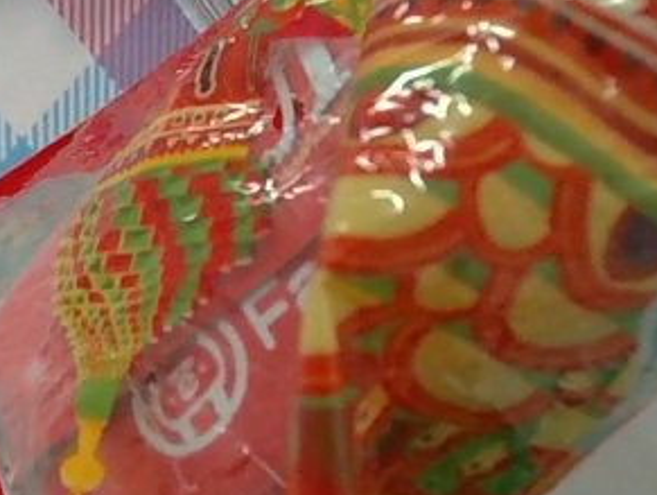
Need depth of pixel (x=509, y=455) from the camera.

6.6 cm.

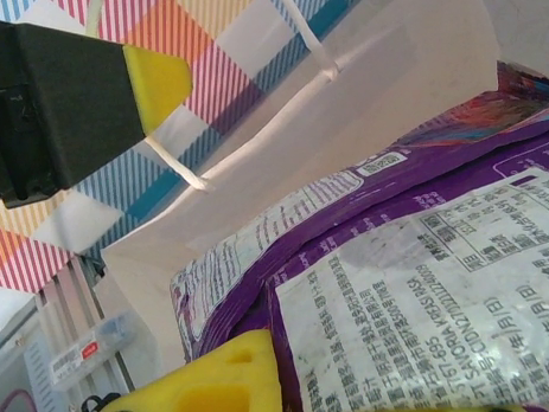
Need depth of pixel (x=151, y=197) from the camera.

68.7 cm.

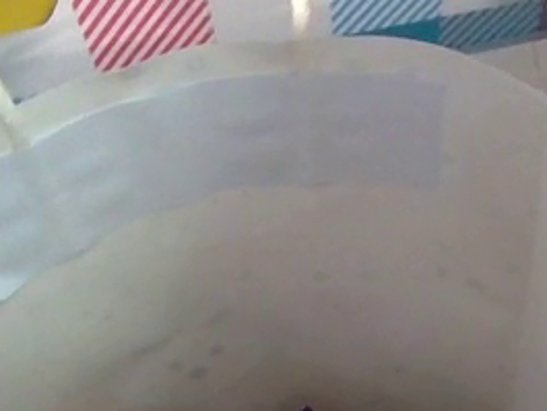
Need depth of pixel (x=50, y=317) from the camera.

25.1 cm.

